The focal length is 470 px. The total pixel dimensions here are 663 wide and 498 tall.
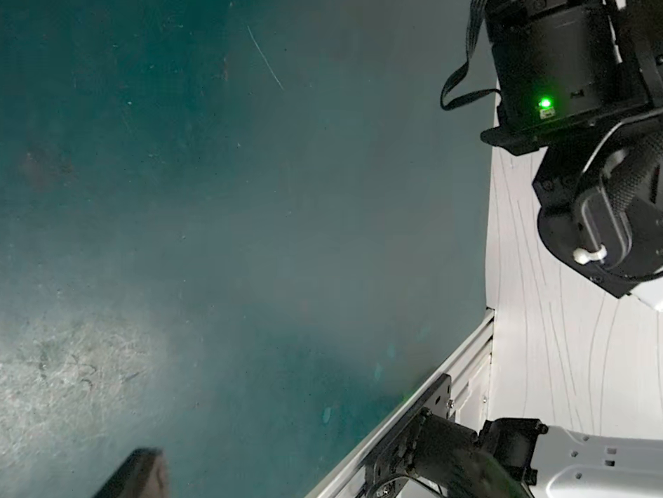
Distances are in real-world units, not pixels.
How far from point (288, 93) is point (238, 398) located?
0.606ft

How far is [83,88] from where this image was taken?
192 mm

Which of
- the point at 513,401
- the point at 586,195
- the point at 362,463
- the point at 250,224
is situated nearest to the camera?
the point at 586,195

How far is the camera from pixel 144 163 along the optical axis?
0.221 meters

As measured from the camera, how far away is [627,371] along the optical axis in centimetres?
69.6

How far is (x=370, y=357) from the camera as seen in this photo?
443mm

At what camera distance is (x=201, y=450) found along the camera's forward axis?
282 millimetres

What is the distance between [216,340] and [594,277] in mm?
209

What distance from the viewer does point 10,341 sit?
0.185 meters

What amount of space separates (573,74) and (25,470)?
292 millimetres

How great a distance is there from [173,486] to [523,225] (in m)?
0.610

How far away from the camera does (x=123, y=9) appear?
0.200m

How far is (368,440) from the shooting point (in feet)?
1.524

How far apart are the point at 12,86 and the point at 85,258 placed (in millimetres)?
72

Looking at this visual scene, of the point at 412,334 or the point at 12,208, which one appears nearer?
the point at 12,208

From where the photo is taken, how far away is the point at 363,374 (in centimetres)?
43.5

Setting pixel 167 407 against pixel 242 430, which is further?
pixel 242 430

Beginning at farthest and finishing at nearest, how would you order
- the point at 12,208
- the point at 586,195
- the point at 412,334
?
the point at 412,334
the point at 586,195
the point at 12,208

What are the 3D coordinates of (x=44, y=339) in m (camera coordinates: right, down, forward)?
(-0.121, 0.035, 0.196)

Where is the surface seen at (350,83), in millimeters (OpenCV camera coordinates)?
(14, -119, 354)

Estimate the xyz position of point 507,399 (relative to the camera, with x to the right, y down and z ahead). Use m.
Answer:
(0.288, 0.228, 0.811)

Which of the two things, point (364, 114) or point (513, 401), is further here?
point (513, 401)

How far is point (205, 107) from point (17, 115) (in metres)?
0.093
